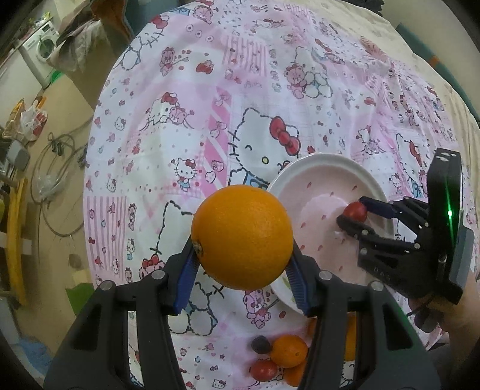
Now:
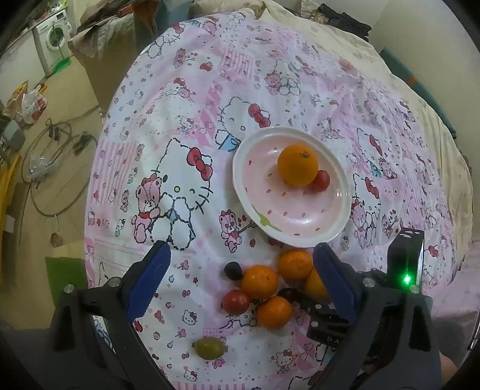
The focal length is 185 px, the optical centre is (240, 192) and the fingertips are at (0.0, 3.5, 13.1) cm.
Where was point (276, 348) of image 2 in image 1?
out of view
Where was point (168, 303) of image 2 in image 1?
[197, 376]
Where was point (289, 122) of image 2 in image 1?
[324, 141]
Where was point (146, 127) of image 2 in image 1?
[134, 178]
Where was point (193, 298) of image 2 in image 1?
[221, 371]
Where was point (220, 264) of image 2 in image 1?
[246, 339]
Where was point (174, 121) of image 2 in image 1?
[168, 170]
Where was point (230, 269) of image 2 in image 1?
[257, 345]
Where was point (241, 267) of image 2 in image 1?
[268, 340]
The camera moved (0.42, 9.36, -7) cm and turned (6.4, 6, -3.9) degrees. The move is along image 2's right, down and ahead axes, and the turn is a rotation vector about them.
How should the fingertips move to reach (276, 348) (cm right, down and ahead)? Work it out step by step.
In image 1: out of view, so can't triangulate
Depth by eye: about 16.7 cm
Right of the camera: about 4.4 cm
Down from the camera: about 19.5 cm
From the fingertips = (right, down, depth) - fingertips = (4.4, 19.5, 16.7) - (0.0, 3.5, 13.1) = (4.4, 16.0, 3.6) cm
Is that point where the fingertips would close? no
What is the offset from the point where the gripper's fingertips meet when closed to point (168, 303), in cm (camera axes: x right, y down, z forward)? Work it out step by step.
In image 1: (197, 376)
Lens distortion: too large to triangulate
Depth by eye: about 16.4 cm
Right of the camera: about -7.9 cm
Down from the camera: about 12.0 cm
From the fingertips = (right, down, depth) - fingertips = (-7.9, 12.0, 16.4) - (0.0, 3.5, 13.1) = (-7.9, 8.5, 3.3) cm
Is that point where the fingertips would close? no
